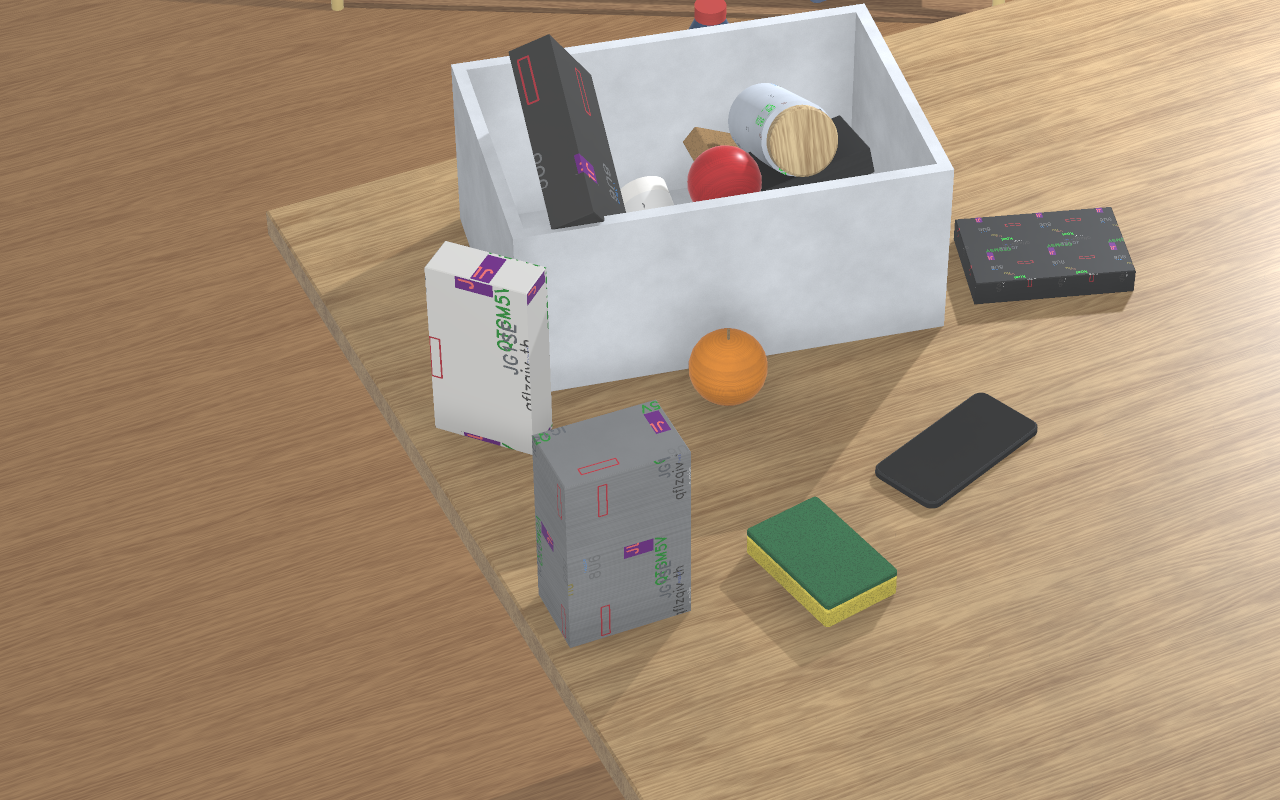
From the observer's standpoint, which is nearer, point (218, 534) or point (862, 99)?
point (862, 99)

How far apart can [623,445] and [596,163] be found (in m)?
0.346

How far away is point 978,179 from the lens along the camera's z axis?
2970 millimetres

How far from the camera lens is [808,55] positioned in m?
2.897

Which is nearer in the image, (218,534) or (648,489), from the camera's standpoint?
(648,489)

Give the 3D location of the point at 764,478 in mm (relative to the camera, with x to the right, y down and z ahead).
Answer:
(103, 65, 2658)

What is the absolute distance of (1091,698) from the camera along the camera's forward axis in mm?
2462

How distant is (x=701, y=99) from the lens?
289.9 cm

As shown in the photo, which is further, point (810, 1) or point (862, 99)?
point (810, 1)

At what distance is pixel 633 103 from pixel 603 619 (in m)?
0.581

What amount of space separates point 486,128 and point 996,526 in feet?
1.828

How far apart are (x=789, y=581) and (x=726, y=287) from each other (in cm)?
30.1

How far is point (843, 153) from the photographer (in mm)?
2746

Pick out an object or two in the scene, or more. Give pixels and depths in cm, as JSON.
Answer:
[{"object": "sponge", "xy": [821, 561], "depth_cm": 254.4}, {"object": "box", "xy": [613, 522], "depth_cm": 244.2}]

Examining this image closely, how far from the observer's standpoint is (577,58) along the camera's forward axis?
2838 mm

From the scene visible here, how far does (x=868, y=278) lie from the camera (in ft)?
9.027

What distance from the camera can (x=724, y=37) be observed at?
9.389 ft

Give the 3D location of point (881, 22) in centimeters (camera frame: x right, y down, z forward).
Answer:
(32.2, -50.3, 427.0)
